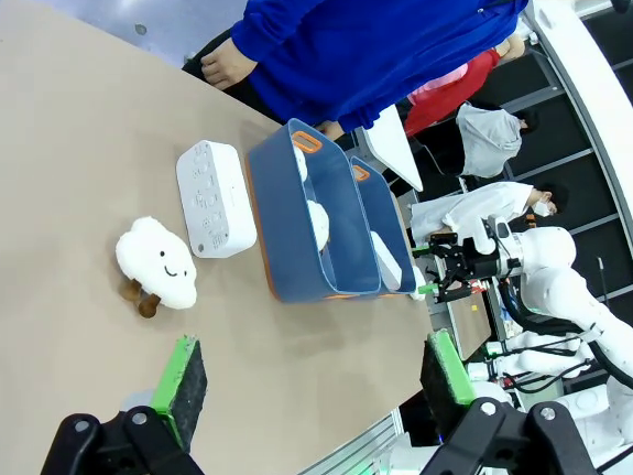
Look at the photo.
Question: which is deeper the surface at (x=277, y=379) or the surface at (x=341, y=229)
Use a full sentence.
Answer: Of the surface at (x=277, y=379) and the surface at (x=341, y=229), the more distant from the viewpoint is the surface at (x=341, y=229).

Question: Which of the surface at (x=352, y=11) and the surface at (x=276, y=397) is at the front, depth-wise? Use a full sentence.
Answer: The nearer to the camera, of the surface at (x=352, y=11) and the surface at (x=276, y=397), is the surface at (x=276, y=397).

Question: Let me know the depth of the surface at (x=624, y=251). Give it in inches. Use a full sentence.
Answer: As far as I can tell, the surface at (x=624, y=251) is 140 inches from the camera.

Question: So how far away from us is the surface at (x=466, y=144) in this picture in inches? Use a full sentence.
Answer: The camera is separated from the surface at (x=466, y=144) by 123 inches.

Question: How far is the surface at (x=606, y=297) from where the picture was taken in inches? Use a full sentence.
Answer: Measured from the camera, the surface at (x=606, y=297) is 133 inches away.

